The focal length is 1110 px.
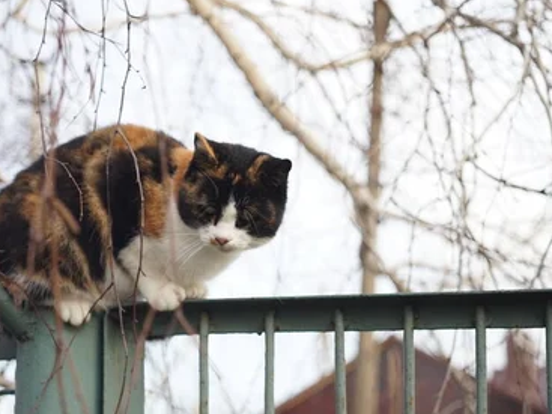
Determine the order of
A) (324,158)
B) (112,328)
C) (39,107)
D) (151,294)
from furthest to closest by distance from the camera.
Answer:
(324,158) → (151,294) → (112,328) → (39,107)

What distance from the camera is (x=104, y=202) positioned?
3008mm

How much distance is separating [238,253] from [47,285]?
1.05 m

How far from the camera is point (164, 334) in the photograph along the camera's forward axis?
2171mm

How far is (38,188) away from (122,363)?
913mm

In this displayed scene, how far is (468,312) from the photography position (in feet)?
6.45

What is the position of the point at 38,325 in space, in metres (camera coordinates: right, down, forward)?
(-0.44, 0.22, 2.04)

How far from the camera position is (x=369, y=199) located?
4.28 m

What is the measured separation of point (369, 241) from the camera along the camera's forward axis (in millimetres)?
4246

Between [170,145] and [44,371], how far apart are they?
162 centimetres

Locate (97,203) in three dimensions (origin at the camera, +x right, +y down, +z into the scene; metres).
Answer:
(-0.48, -0.01, 2.96)

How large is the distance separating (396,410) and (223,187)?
29.0 feet

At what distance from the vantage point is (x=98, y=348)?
81.5 inches

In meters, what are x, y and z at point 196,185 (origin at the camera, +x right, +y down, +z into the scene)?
(-0.24, -0.06, 3.33)

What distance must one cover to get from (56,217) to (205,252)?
0.69m

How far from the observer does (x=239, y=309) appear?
2.06m

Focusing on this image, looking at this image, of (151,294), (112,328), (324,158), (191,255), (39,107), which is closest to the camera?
(39,107)

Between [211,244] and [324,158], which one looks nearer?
[211,244]

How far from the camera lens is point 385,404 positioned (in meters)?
13.7

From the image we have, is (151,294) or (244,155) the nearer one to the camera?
(151,294)

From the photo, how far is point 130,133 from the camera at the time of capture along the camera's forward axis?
132 inches

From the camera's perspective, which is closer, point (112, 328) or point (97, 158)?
point (112, 328)

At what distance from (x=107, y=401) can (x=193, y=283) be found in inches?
50.1
